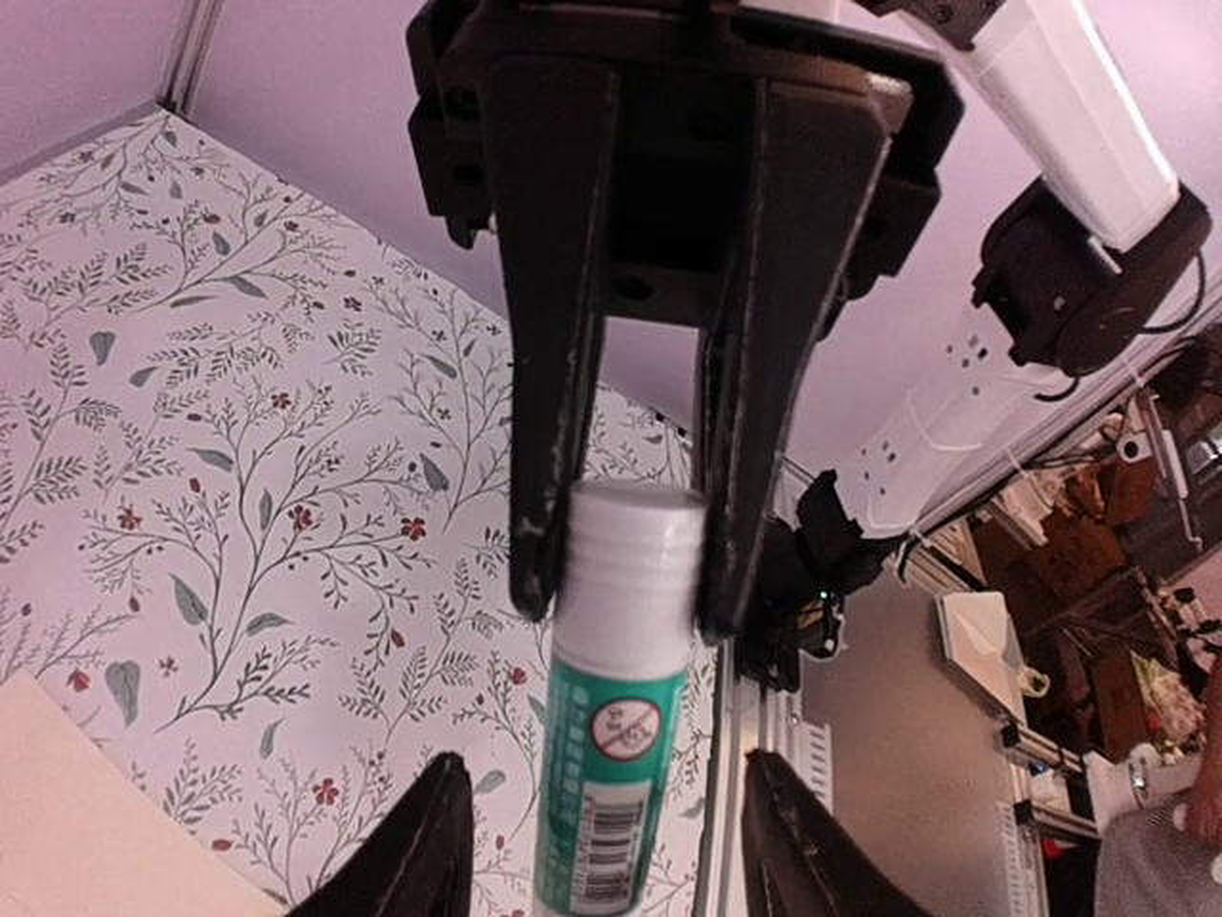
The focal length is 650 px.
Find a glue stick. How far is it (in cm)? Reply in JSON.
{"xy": [621, 631], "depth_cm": 7.8}
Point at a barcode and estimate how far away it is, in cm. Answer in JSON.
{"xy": [613, 807], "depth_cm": 8.2}
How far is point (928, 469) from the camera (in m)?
0.403
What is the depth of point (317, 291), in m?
0.481
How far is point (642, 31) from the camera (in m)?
0.089
